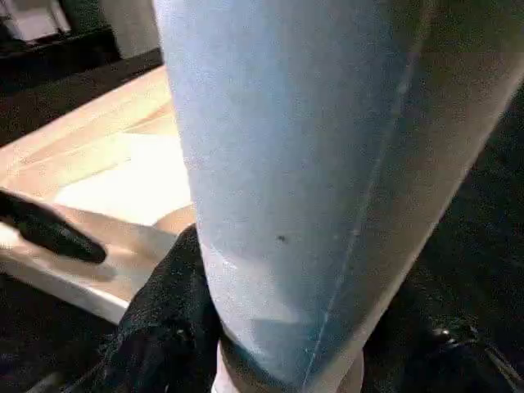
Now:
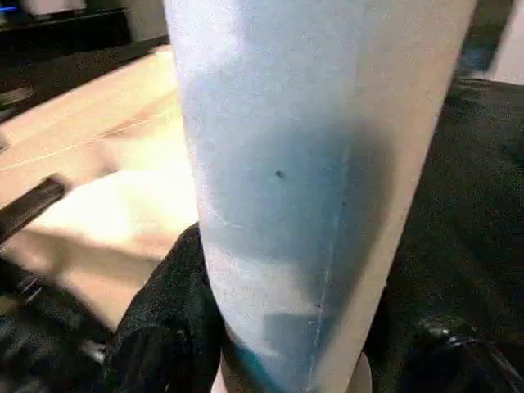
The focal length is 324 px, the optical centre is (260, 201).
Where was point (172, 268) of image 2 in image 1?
on the gripper
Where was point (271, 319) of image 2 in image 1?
moved
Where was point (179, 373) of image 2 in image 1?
on the gripper
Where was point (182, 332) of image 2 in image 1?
on the gripper
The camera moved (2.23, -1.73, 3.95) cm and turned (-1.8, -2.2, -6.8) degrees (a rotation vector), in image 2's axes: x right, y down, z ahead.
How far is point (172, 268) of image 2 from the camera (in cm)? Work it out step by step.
Same point in image 1: it moves with the camera, so can't triangulate
Depth ~ 7.3 cm
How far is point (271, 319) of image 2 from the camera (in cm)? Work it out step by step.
Same point in image 1: it moved, so can't triangulate
Depth ~ 6.4 cm
